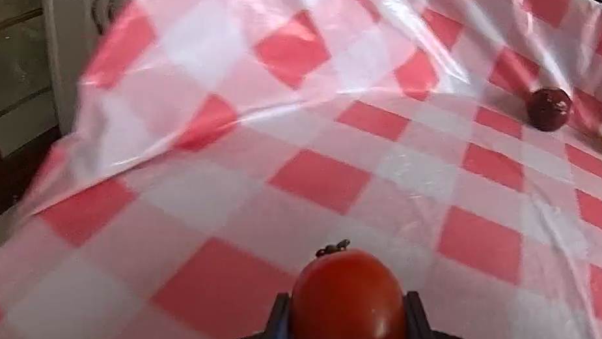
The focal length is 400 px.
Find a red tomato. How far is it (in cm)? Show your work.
Location: (345, 302)
Edge pixels: (290, 318), (404, 318)
Apparent size = 404 − 290 = 114 px
Actual size ≈ 3.2 cm
Distance from the camera = focal length × actual size ÷ apparent size = 400 × 3.2 ÷ 114 = 11.2 cm
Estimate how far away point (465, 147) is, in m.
0.348
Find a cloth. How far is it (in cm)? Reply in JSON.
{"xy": [299, 85], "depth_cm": 32.9}
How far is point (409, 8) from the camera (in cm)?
41.7
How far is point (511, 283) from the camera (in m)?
0.222
